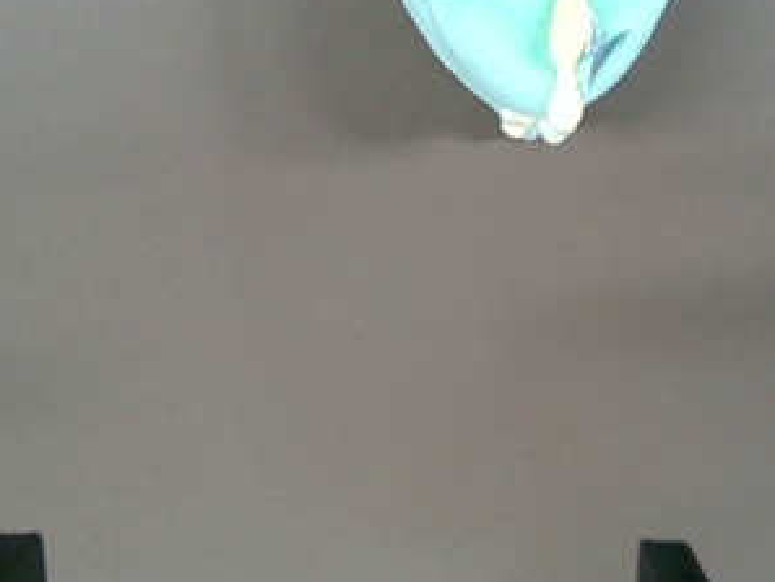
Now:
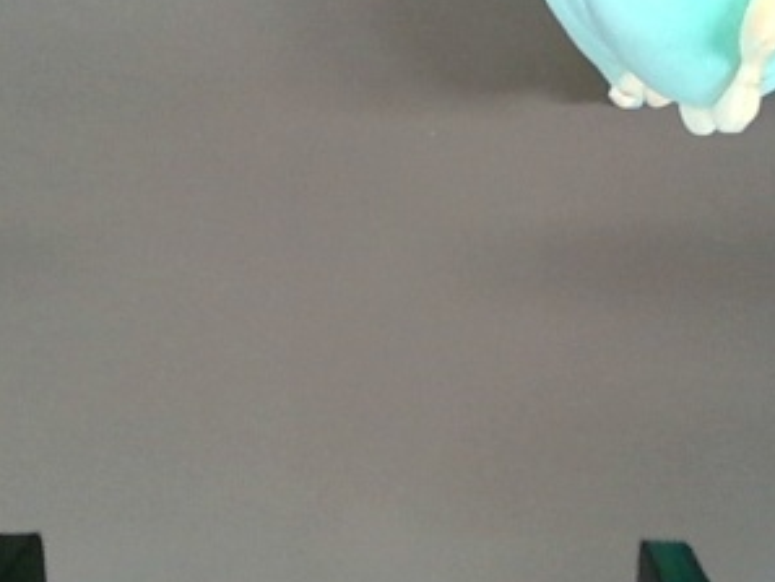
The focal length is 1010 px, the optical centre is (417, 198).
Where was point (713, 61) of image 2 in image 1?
[536, 71]
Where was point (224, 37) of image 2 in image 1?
[164, 110]
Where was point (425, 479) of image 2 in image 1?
[384, 505]
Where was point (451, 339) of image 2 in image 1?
[393, 368]
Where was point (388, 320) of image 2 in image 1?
[334, 355]
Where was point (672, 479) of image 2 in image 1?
[615, 487]
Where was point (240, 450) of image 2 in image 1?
[211, 490]
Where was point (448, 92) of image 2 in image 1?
[365, 141]
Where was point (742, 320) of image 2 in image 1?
[659, 329]
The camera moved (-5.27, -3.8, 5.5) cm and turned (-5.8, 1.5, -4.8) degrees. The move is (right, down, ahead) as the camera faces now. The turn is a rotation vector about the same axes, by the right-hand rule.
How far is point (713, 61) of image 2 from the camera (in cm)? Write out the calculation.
Same point in image 1: (536, 71)
Lens distortion: small
Corrected for the turn = (536, 71) rotated by (5.8, -1.5, 4.8) degrees = (526, -24)
Shift in x = 526 − 713 = -187 px
Pixels from centre = 526 − 417 = 109 px
Depth = (focal length × move right − pixels from centre × move ahead) ÷ shift = (1010 × (-5.27) − 109 × 5.5) ÷ (-187) = (-5322.7 − 599.5) ÷ (-187) = -5922.2 ÷ (-187) = 31.7 cm
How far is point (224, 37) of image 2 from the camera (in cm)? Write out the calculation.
Same point in image 1: (164, 110)
Lens distortion: small
Corrected for the turn = (164, 110) rotated by (5.8, -1.5, 4.8) degrees = (144, -18)
Shift in x = 144 − 224 = -80 px
Pixels from centre = 144 − 417 = -273 px
Depth = (focal length × move right − pixels from centre × move ahead) ÷ shift = (1010 × (-5.27) − (-273) × 5.5) ÷ (-80) = (-5322.7 − (-1501.5)) ÷ (-80) = -3821.2 ÷ (-80) = 47.8 cm
